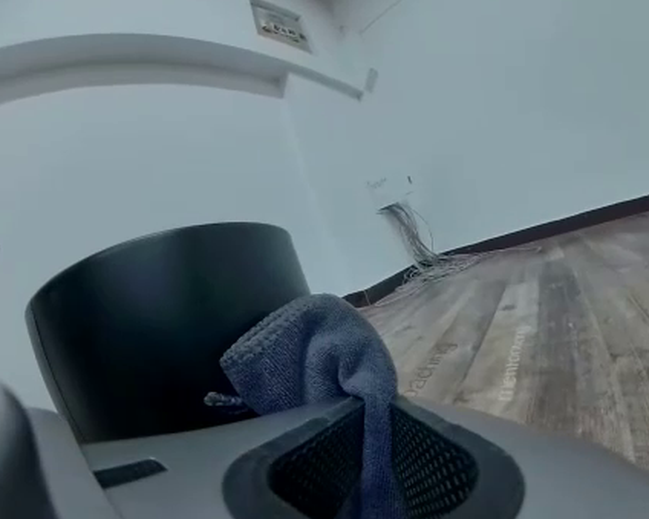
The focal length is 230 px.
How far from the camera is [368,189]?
145.1 cm

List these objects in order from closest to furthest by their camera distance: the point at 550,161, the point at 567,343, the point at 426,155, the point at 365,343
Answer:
the point at 365,343 < the point at 567,343 < the point at 550,161 < the point at 426,155

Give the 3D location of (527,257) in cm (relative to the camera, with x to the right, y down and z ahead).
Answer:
(85.2, -2.4, 73.9)

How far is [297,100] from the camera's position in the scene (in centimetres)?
129.1

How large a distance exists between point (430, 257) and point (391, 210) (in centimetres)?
42.0

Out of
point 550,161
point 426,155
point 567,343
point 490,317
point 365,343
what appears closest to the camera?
point 365,343

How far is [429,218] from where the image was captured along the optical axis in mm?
1539

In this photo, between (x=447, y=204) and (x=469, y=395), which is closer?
(x=469, y=395)

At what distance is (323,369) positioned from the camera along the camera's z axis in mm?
103

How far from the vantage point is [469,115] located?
1160 millimetres

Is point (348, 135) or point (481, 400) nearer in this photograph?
point (481, 400)

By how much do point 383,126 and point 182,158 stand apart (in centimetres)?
140.6

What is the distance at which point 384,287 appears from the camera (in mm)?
1247

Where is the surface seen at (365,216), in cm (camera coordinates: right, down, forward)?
(23.8, -26.1, 136.6)

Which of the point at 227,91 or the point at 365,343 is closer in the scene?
the point at 365,343

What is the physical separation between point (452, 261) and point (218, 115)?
155.9 cm

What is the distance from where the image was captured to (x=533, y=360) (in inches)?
8.51

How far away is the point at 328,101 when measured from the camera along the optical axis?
1453 millimetres

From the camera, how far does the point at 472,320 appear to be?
44.4cm

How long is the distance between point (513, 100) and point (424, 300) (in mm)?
1339

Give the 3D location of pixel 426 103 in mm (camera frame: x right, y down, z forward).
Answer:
(651, -1116, 1350)

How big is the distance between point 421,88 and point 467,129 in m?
0.473

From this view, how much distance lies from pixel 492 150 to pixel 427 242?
0.740 metres
